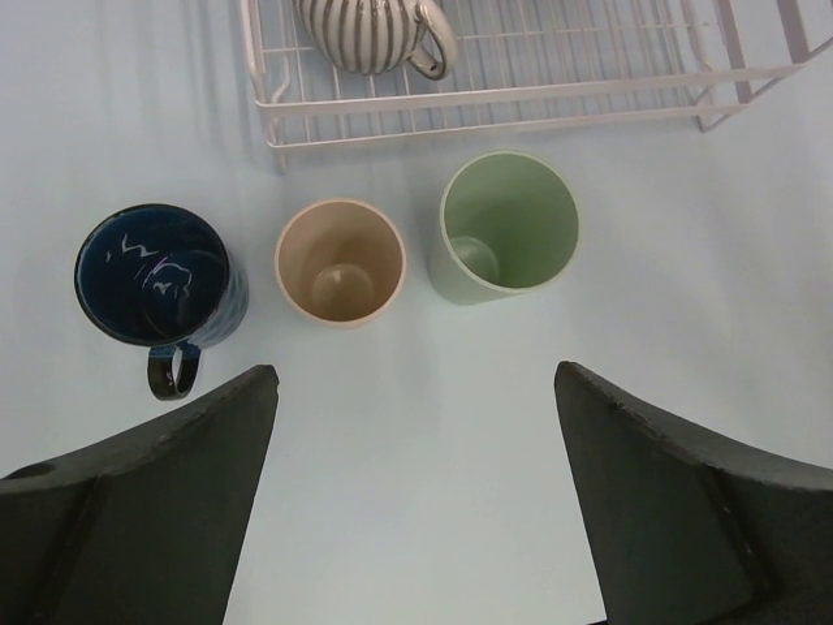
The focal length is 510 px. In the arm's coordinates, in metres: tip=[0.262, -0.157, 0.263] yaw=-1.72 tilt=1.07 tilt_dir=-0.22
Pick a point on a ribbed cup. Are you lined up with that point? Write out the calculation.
Ribbed cup: at (365, 29)
Spot straight below the gripper: (373, 398)
Offset right in the picture ≈ -0.014 m
Offset up in the picture ≈ 0.236 m
Picture right, in the arm's axes = (cos(yaw), sin(yaw)) = (cos(-1.72), sin(-1.72)) = (-0.149, -0.989)
Picture up, in the arm's axes = (-sin(yaw), cos(yaw)) = (0.989, -0.149)
Move = offset right × picture right + offset up × picture up = -0.014 × (-0.149, -0.989) + 0.236 × (0.989, -0.149) = (0.235, -0.021) m
Goal = tip + move = (0.262, -0.157) + (0.235, -0.021) = (0.497, -0.178) m
Length of the move = √(0.235² + (-0.021)²) = 0.236 m
Lined up (within 0.02 m)? 0.236 ≥ 0.02, so no
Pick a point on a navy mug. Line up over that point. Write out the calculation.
Navy mug: at (159, 276)
Spot straight below the gripper: (373, 398)
Offset right in the picture ≈ -0.161 m
Offset up in the picture ≈ 0.088 m
Picture right, in the arm's axes = (cos(yaw), sin(yaw)) = (cos(-1.72), sin(-1.72)) = (-0.149, -0.989)
Picture up, in the arm's axes = (-sin(yaw), cos(yaw)) = (0.989, -0.149)
Move = offset right × picture right + offset up × picture up = -0.161 × (-0.149, -0.989) + 0.088 × (0.989, -0.149) = (0.111, 0.146) m
Goal = tip + move = (0.262, -0.157) + (0.111, 0.146) = (0.373, -0.011) m
Length of the move = √(0.111² + 0.146²) = 0.183 m
Lined up before moving (within 0.02 m)? 0.183 ≥ 0.02, so no
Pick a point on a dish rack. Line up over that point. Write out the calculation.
Dish rack: at (586, 52)
Spot straight below the gripper: (373, 398)
Offset right in the picture ≈ 0.190 m
Offset up in the picture ≈ 0.314 m
Picture right, in the arm's axes = (cos(yaw), sin(yaw)) = (cos(-1.72), sin(-1.72)) = (-0.149, -0.989)
Picture up, in the arm's axes = (-sin(yaw), cos(yaw)) = (0.989, -0.149)
Move = offset right × picture right + offset up × picture up = 0.190 × (-0.149, -0.989) + 0.314 × (0.989, -0.149) = (0.282, -0.235) m
Goal = tip + move = (0.262, -0.157) + (0.282, -0.235) = (0.544, -0.392) m
Length of the move = √(0.282² + (-0.235)²) = 0.367 m
Lined up before moving (within 0.02 m)? 0.367 ≥ 0.02, so no
